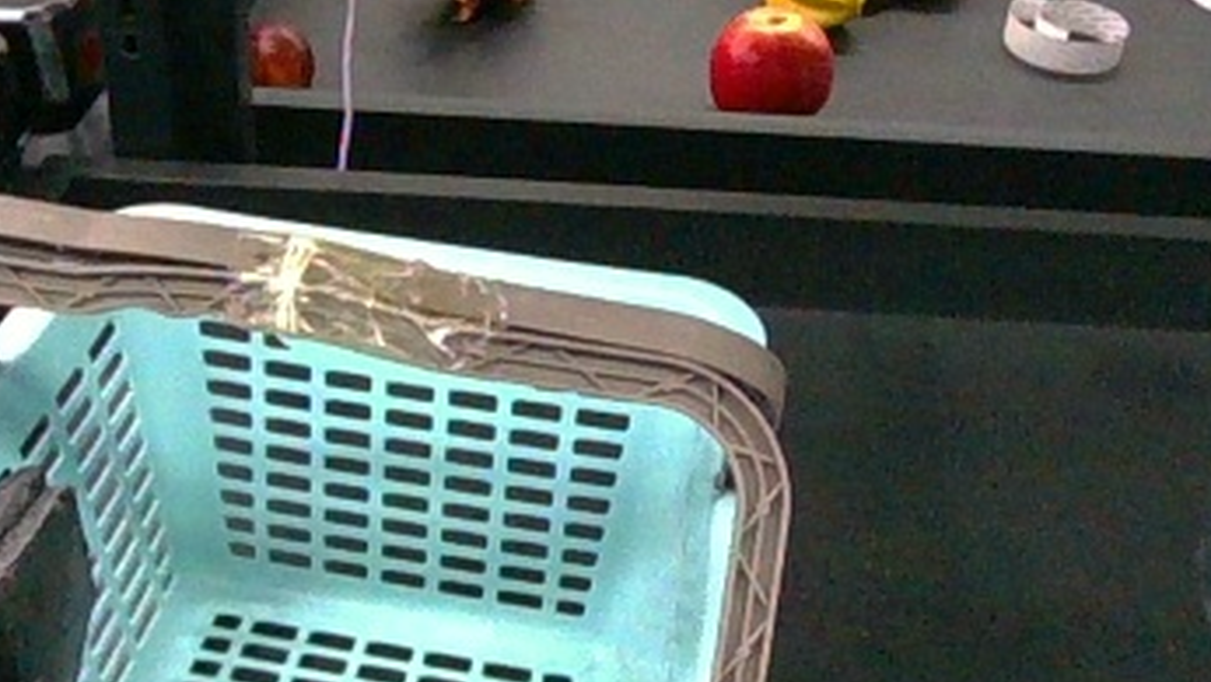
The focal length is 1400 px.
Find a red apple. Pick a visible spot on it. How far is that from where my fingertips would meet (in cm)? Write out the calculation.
Where the fingertips would meet: at (635, 493), depth ≈ 10.2 cm
Red apple: at (768, 54), depth ≈ 105.6 cm
Forward = object depth - fingertip depth = 105.6 - 10.2 = 95.4 cm
Right of the fingertips ≈ 19.7 cm
Down from the fingertips ≈ -15.8 cm
Straight-line distance = √(forward² + right² + down²) = √(95.4² + 19.7² + (-15.8)²) = 98.7 cm
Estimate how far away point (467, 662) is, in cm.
63.3
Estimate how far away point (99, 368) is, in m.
0.581
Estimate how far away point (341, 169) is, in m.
0.930
